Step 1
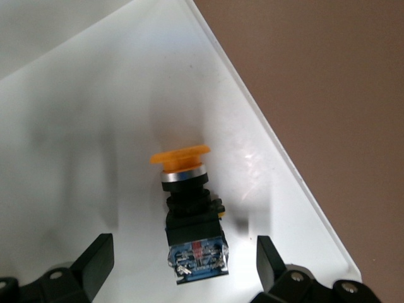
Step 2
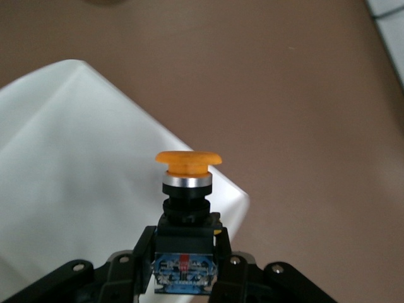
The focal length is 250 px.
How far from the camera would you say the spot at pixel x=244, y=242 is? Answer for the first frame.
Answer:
About 0.179 m
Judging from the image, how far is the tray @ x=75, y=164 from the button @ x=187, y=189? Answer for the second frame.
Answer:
About 0.203 m
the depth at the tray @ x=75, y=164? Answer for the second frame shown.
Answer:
About 0.283 m
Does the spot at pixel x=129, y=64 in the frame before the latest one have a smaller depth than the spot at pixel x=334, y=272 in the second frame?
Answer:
Yep
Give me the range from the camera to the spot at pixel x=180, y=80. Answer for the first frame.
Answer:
About 0.177 m
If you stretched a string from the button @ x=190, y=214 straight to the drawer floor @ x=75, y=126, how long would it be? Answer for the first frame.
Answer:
About 0.106 m
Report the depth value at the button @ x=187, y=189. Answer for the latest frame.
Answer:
About 0.136 m
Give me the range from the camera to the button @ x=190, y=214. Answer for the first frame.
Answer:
About 0.150 m
